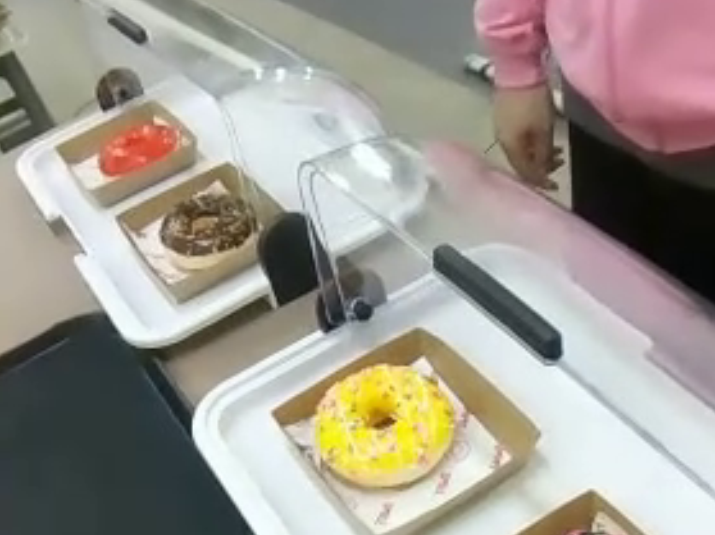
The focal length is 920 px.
Not the length, the width: how wide is the yellow donut?
1. 0.092 metres
2. 0.180 metres
3. 0.047 metres
1.
